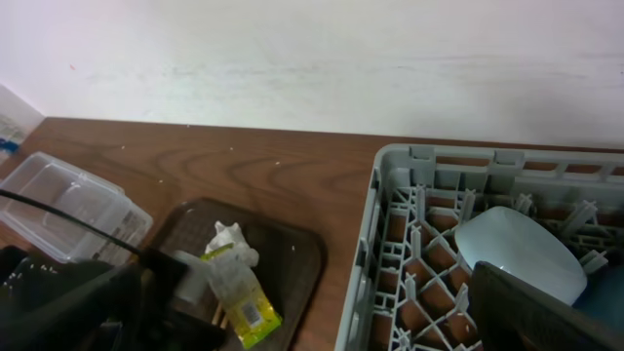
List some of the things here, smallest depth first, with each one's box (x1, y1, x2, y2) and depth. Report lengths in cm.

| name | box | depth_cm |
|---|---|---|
| white bowl | [455, 207, 587, 305] | 28.8 |
| gray plastic dish rack | [335, 144, 624, 351] | 32.8 |
| yellow snack packet | [201, 244, 282, 349] | 41.2 |
| brown tray | [154, 199, 324, 351] | 45.5 |
| crumpled white tissue | [205, 221, 259, 267] | 48.3 |
| clear plastic container | [0, 152, 153, 265] | 65.4 |

